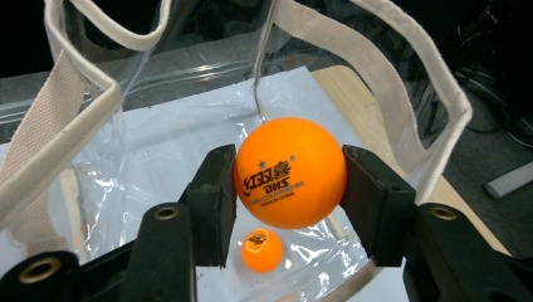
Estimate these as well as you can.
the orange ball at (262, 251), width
3.7 centimeters

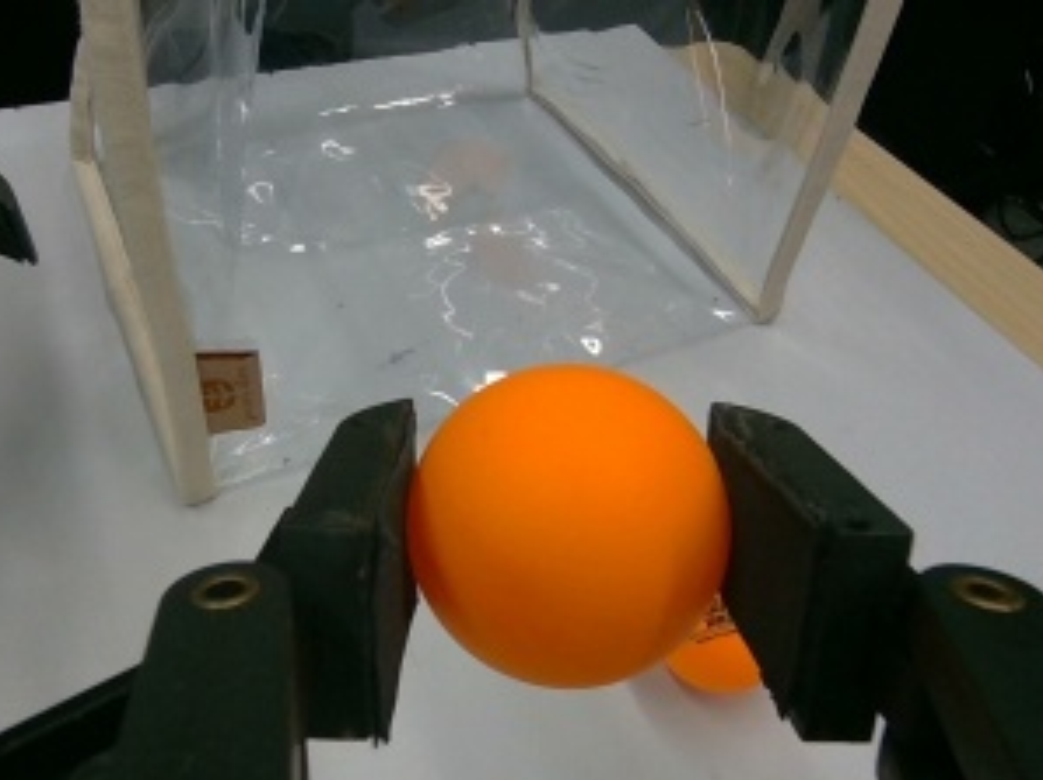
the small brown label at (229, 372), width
1.6 centimeters

